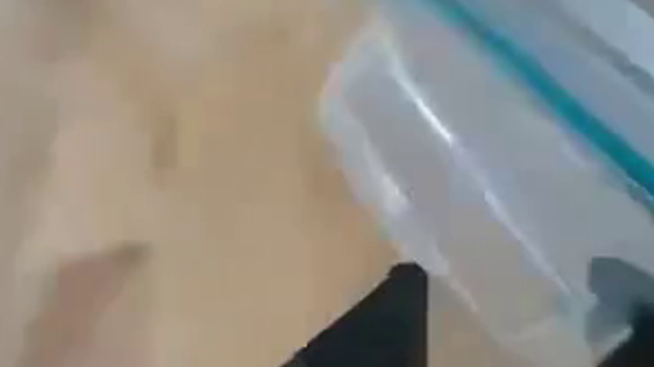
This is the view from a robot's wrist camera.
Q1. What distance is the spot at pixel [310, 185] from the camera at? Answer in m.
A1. 0.237 m or so.

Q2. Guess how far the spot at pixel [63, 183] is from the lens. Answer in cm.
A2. Depth: 26.8 cm.

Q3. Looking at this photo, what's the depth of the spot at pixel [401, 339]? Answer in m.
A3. The spot at pixel [401, 339] sits about 0.077 m away.

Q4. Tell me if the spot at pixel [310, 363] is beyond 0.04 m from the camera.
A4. Yes.

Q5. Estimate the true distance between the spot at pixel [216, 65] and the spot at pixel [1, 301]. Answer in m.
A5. About 0.117 m.

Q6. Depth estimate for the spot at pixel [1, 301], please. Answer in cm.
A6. I'd say 23.4 cm.

